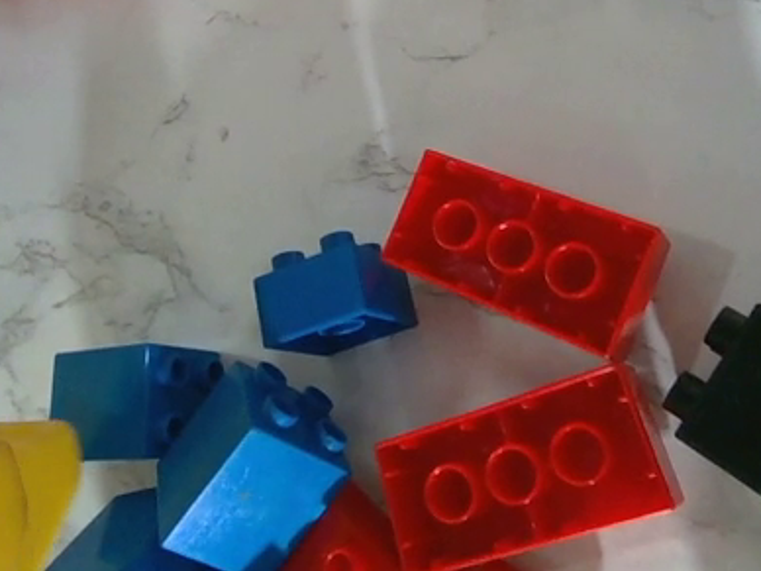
Input: How far am I from the blue brick near (126,397), measured at the fingertips?
(1) 14.7 cm
(2) 6.9 cm
Output: (1) 14.7 cm
Input: State the lateral offset of the blue lego near (334,301) with respect to the gripper tips.
Output: left: 1.8 cm
Input: Forward distance along the approach axis, fingertips to the blue lego near (334,301)?
(1) 9.5 cm
(2) 4.6 cm
Output: (1) 9.5 cm
